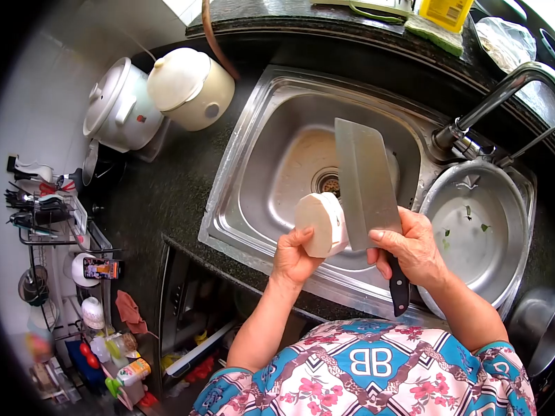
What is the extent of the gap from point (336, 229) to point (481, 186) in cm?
40.3

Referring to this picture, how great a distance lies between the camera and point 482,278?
1.009ft

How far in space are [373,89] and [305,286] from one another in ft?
1.436

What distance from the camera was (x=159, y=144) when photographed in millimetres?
532

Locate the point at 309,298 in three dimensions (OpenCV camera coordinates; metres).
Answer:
(0.060, 0.179, 0.388)

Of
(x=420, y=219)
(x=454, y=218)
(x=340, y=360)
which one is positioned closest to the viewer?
(x=340, y=360)

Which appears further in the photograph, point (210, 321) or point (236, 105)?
point (210, 321)

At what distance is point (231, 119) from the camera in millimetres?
459

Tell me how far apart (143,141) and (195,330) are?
907 mm

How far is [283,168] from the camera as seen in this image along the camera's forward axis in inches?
23.64

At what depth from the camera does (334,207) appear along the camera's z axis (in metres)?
0.264

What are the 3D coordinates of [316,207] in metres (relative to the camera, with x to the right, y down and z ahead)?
(0.050, -0.001, 0.274)

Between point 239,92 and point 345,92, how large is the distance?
0.252 m

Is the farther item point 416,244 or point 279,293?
point 279,293

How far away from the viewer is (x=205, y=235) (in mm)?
463

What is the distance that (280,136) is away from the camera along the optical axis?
20.88 inches

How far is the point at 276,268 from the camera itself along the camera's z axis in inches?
12.57

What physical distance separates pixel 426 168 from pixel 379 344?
34.3cm

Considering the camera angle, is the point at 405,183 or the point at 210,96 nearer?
the point at 210,96

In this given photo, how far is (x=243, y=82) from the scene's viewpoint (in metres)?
0.457

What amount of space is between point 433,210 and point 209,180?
50.6 centimetres

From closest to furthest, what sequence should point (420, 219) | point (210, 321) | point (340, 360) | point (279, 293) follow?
1. point (340, 360)
2. point (420, 219)
3. point (279, 293)
4. point (210, 321)

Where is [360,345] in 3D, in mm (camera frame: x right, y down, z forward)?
(90, 159, 194)
